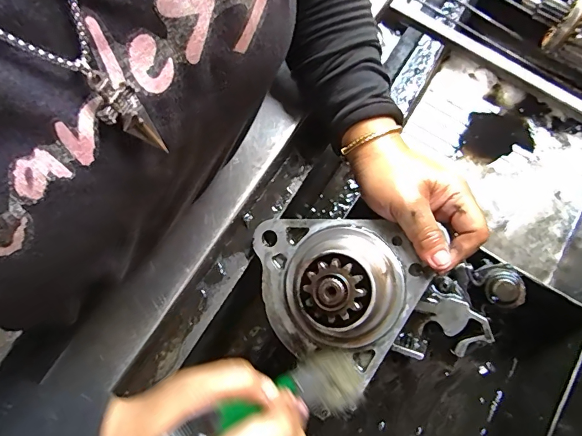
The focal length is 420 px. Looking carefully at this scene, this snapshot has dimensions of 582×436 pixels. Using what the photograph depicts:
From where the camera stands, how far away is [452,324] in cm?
33.9

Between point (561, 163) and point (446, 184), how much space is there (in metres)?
0.374

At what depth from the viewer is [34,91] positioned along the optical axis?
0.462 feet

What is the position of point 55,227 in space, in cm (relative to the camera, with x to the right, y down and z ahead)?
(-9.5, 0.4, 17.1)

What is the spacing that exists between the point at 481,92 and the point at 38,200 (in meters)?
0.796

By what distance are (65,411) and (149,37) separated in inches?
8.24

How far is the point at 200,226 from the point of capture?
13.40 inches

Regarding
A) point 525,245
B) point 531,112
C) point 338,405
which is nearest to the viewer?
point 338,405

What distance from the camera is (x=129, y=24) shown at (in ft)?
0.514

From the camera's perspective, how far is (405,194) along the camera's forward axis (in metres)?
0.298

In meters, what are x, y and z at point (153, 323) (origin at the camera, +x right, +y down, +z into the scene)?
(-0.106, 0.082, 0.323)

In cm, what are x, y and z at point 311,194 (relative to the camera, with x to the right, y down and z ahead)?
(2.8, -3.2, 56.0)

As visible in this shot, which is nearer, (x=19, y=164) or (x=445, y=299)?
(x=19, y=164)

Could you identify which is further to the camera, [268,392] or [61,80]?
[268,392]

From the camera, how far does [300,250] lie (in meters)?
0.333

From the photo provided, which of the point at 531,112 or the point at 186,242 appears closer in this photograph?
the point at 186,242

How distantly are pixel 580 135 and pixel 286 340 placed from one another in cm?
51.8

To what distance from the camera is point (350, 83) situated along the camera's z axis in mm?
315

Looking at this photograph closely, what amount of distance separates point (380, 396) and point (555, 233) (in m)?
0.309

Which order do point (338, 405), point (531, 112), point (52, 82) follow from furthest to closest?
point (531, 112) > point (338, 405) > point (52, 82)

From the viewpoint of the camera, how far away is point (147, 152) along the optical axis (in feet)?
0.617

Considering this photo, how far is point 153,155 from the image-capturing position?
0.193 metres
